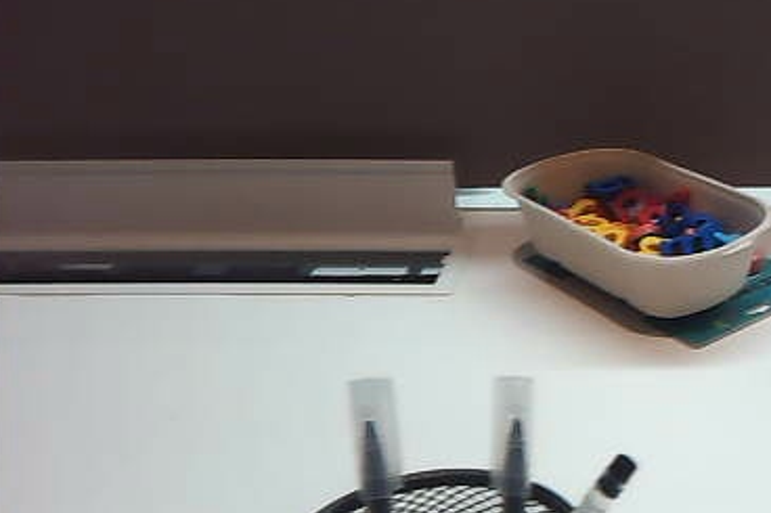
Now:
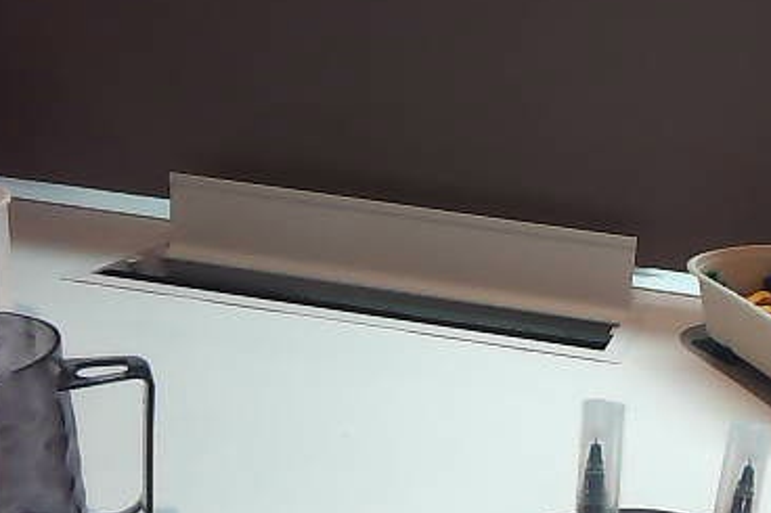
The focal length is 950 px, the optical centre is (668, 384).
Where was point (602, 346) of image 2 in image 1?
[432, 279]
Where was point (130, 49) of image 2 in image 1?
out of view
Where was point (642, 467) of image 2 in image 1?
[479, 400]
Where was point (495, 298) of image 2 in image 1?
[320, 243]
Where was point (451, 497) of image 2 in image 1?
[289, 464]
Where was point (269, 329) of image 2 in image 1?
[83, 316]
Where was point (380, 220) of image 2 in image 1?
[183, 180]
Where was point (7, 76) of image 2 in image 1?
out of view
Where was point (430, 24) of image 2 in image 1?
out of view
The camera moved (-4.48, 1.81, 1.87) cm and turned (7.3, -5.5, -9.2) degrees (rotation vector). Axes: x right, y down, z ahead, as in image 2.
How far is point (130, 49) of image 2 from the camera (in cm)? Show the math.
Match in image 1: out of view, so can't triangulate
Estimated depth: about 73.9 cm
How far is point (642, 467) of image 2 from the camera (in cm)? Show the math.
Match in image 1: (479, 400)
Lens distortion: small
Corrected for the turn = (479, 400) rotated by (-7.3, 5.5, 9.2) degrees = (561, 497)
Disparity in x = 561 - 642 = -81 px
Pixels from centre = 561 - 668 = -107 px
Depth = (focal length * move right - pixels from centre * move ahead) / disparity = (950 * (-4.48) - (-107) * 1.87) / (-81) = (-4256 - (-200.09)) / (-81) = -4055.91 / (-81) = 50.1 cm
